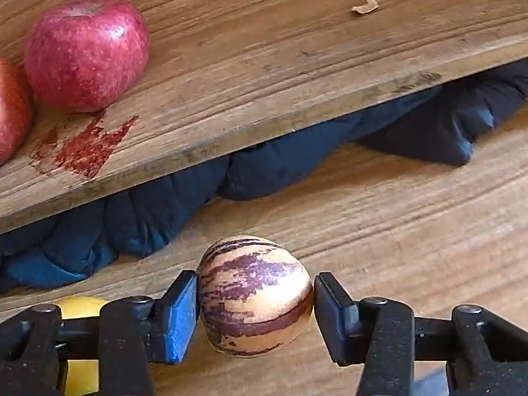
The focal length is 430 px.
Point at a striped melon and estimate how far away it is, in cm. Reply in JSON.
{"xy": [255, 294], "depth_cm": 13.1}
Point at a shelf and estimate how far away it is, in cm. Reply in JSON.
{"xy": [311, 70], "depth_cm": 19.7}
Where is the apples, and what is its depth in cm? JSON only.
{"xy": [86, 53], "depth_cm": 18.9}
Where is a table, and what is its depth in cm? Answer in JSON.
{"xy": [512, 220], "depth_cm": 18.9}
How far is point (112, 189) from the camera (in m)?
0.198
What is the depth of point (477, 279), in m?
0.178
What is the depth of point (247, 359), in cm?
18.6
